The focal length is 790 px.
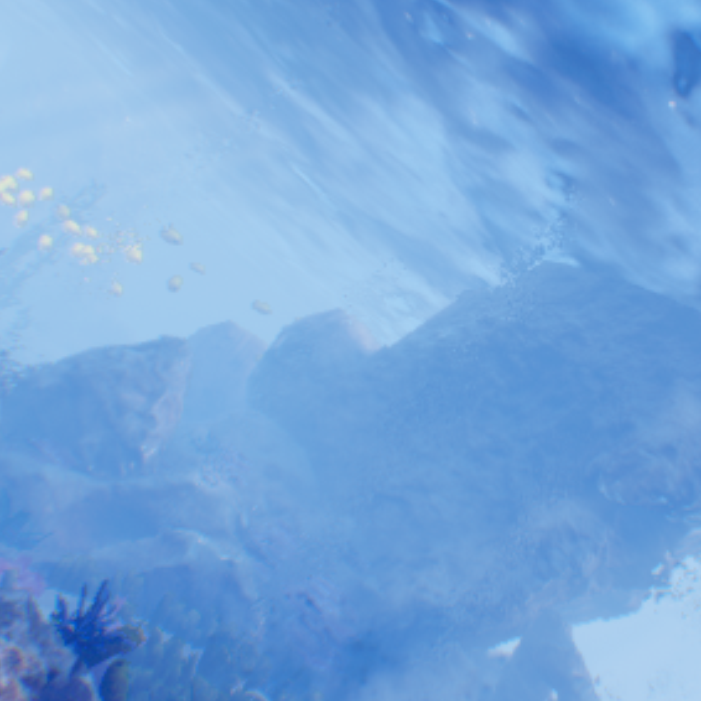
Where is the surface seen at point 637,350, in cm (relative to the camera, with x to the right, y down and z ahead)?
(678, 1, 1782)

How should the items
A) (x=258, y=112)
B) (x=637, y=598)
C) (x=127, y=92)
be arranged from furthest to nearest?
(x=127, y=92)
(x=258, y=112)
(x=637, y=598)

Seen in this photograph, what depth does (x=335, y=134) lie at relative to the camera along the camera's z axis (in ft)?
83.0

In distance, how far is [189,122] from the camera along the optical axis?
4043cm

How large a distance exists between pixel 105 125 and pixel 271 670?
40720 millimetres

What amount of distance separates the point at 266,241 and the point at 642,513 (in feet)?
143

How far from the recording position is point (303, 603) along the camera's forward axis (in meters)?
17.1

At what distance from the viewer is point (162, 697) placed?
10381mm

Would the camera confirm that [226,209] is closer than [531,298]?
No

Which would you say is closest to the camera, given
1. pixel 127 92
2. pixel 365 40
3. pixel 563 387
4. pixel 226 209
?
pixel 365 40

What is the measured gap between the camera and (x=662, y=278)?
55.7 ft

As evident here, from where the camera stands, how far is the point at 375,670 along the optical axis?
17.6 meters

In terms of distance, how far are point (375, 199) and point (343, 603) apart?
1536 centimetres

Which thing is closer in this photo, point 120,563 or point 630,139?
point 630,139

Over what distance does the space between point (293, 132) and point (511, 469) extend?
50.7 ft

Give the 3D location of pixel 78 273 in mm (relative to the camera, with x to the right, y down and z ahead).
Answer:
(-15880, -5002, 52380)

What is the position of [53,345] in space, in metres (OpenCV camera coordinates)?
(-15.37, -0.61, 47.23)

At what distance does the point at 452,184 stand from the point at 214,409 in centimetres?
1122

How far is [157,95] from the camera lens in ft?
132

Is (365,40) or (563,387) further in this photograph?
(563,387)

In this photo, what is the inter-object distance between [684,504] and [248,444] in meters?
11.5

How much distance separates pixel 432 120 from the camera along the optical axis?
61.6 ft

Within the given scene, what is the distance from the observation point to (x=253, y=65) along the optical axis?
82.6ft
